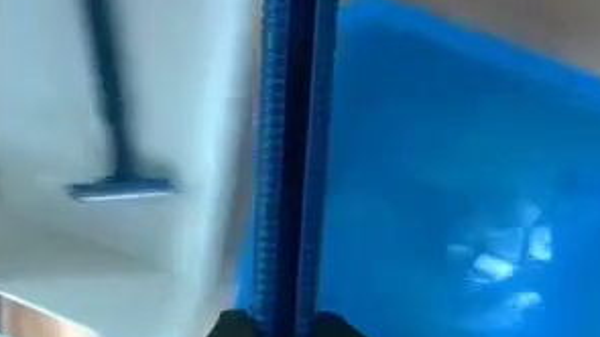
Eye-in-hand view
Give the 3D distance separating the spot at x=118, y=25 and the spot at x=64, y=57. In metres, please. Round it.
0.03 m
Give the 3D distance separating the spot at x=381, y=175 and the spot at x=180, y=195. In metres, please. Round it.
0.08 m
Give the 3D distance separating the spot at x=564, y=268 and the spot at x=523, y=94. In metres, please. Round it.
0.06 m
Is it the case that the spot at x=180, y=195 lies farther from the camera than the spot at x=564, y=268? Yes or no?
Yes
